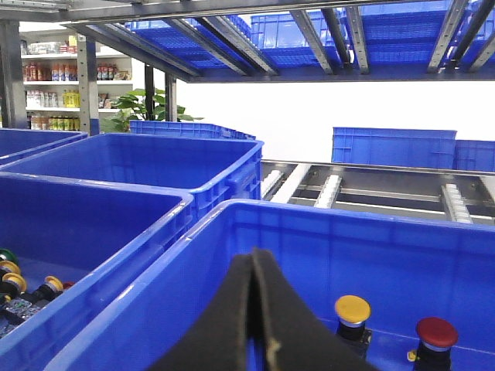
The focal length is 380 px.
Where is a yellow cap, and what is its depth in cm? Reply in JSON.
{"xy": [353, 308], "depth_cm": 42.1}
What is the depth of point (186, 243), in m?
0.406
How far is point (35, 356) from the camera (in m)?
0.295
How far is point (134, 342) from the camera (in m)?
0.325
